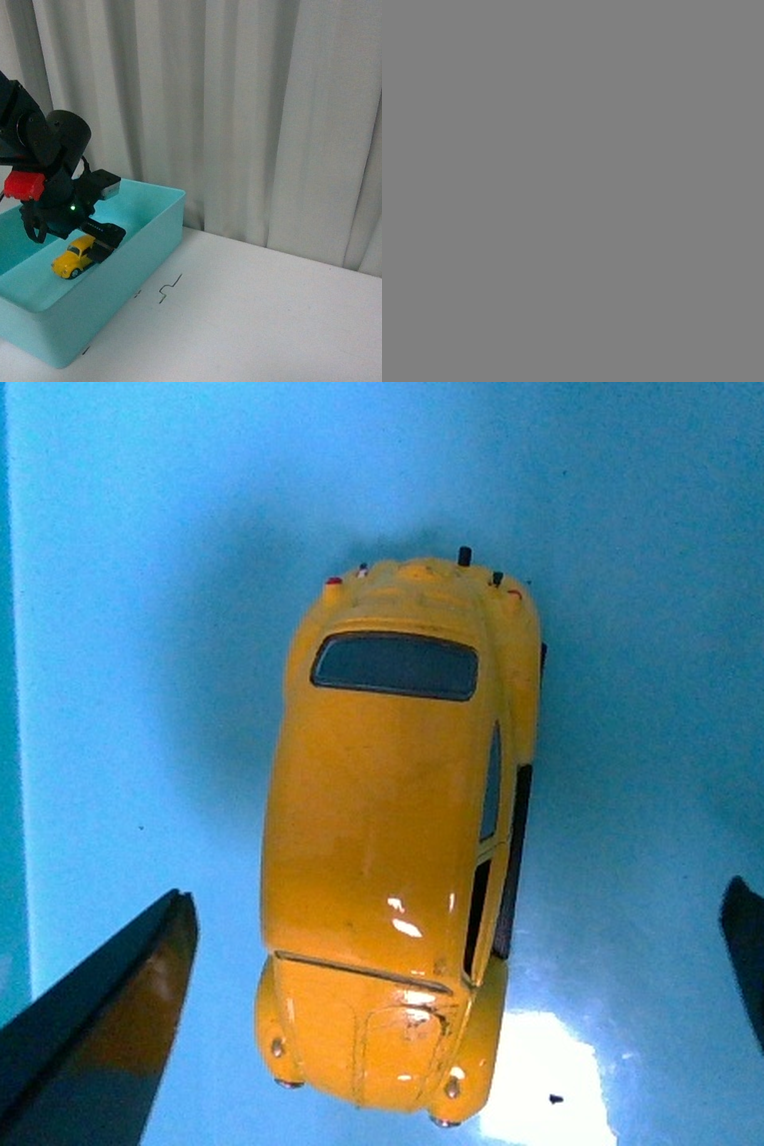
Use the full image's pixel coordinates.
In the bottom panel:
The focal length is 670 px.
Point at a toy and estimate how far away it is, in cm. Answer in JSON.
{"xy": [396, 848], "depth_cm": 9.3}
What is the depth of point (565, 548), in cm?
12.9
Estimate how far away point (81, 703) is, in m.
0.159
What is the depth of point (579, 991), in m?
0.134
